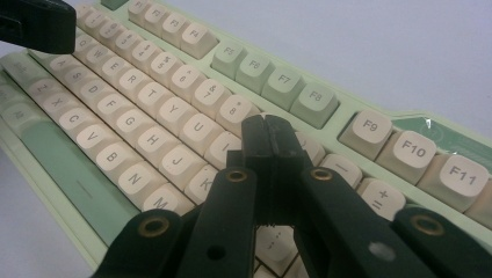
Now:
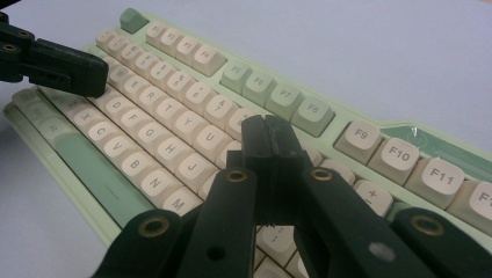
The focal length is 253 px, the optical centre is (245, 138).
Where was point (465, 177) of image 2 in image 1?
[489, 177]
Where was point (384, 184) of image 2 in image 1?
[395, 183]
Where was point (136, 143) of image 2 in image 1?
[114, 132]
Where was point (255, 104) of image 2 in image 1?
[250, 91]
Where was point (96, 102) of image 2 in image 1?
[71, 86]
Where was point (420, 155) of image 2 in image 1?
[437, 151]
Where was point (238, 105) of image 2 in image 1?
[231, 92]
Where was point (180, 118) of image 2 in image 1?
[165, 105]
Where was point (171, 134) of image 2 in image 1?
[154, 123]
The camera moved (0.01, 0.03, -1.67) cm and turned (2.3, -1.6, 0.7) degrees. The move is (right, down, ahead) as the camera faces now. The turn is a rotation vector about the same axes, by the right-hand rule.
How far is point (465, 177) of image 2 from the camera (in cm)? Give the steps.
Same point in image 1: (489, 177)
Lens distortion: small
Without the rotation = (489, 177) rotated by (-2.3, 1.6, -0.7) degrees = (505, 186)
Disparity in x = 505 - 465 = 40 px
Pixels from centre = 505 - 245 = 260 px
Depth = (focal length × move right - pixels from centre × move ahead) / disparity = (253 × 0.01 - 260 × (-1.67)) / 40 = (2.53 - (-434.2)) / 40 = 436.73 / 40 = 10.9 cm
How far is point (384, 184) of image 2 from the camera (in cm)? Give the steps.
Same point in image 1: (395, 183)
Lens distortion: small
Without the rotation = (395, 183) rotated by (-2.3, 1.6, -0.7) degrees = (407, 193)
Disparity in x = 407 - 384 = 23 px
Pixels from centre = 407 - 245 = 162 px
Depth = (focal length × move right - pixels from centre × move ahead) / disparity = (253 × 0.01 - 162 × (-1.67)) / 23 = (2.53 - (-270.54)) / 23 = 273.07 / 23 = 11.9 cm
